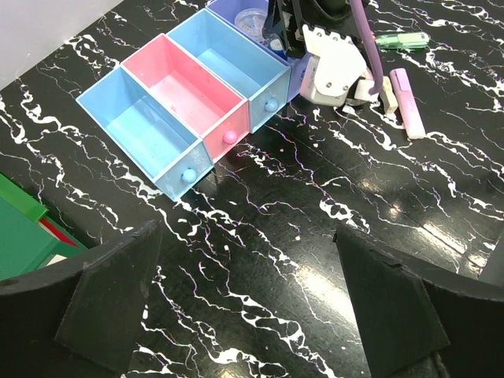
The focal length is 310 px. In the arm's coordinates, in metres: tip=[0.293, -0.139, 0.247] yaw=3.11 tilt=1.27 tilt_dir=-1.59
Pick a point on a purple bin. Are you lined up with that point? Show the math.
Purple bin: at (226, 12)
Spot straight below the gripper: (257, 286)
Gap right in the picture ~ -0.048 m
Gap up in the picture ~ 0.397 m
Picture right, in the arm's axes = (cos(yaw), sin(yaw)) = (cos(3.11), sin(3.11)) = (-1.000, 0.032)
Picture up, in the arm's axes = (-sin(yaw), cos(yaw)) = (-0.032, -1.000)
Move = gap right * picture right + gap up * picture up = -0.048 * (-1.000, 0.032) + 0.397 * (-0.032, -1.000) = (0.035, -0.399) m
Target = tip + move = (0.293, -0.139) + (0.035, -0.399) = (0.328, -0.538) m
Length of the move = sqrt(0.035**2 + (-0.399)**2) = 0.401 m
Lined up (within 0.02 m)? 0.401 >= 0.02, so no
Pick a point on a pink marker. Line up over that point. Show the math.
Pink marker: at (413, 125)
Spot straight below the gripper: (257, 286)
Gap right in the picture ~ 0.220 m
Gap up in the picture ~ 0.217 m
Picture right, in the arm's axes = (cos(yaw), sin(yaw)) = (cos(3.11), sin(3.11)) = (-1.000, 0.032)
Picture up, in the arm's axes = (-sin(yaw), cos(yaw)) = (-0.032, -1.000)
Move = gap right * picture right + gap up * picture up = 0.220 * (-1.000, 0.032) + 0.217 * (-0.032, -1.000) = (-0.227, -0.210) m
Target = tip + move = (0.293, -0.139) + (-0.227, -0.210) = (0.066, -0.349) m
Length of the move = sqrt((-0.227)**2 + (-0.210)**2) = 0.309 m
Lined up to begin with (within 0.02 m)? 0.309 >= 0.02, so no
